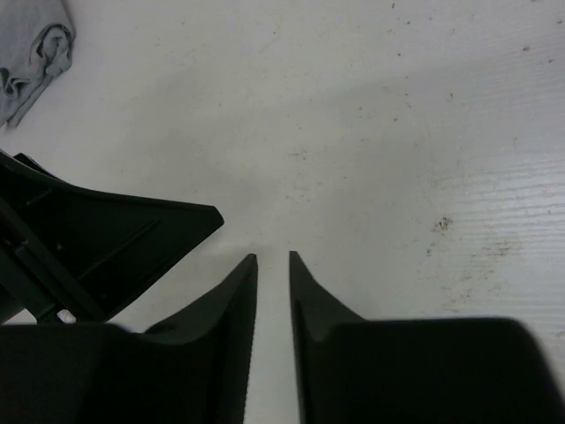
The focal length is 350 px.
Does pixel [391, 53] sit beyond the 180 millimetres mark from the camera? Yes
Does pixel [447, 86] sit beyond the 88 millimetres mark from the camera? Yes
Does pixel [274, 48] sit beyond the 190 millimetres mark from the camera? Yes
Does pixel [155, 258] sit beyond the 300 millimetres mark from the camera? No
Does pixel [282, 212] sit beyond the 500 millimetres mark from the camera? No
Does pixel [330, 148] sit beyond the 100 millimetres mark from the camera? Yes
